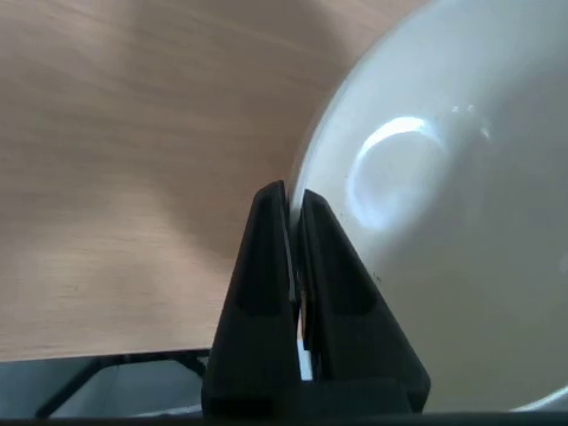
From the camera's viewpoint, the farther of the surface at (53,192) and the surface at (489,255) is the surface at (489,255).
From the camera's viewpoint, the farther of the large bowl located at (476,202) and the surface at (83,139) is the large bowl located at (476,202).
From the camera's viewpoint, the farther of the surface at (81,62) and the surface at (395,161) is the surface at (395,161).
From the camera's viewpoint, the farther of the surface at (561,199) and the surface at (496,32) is the surface at (561,199).
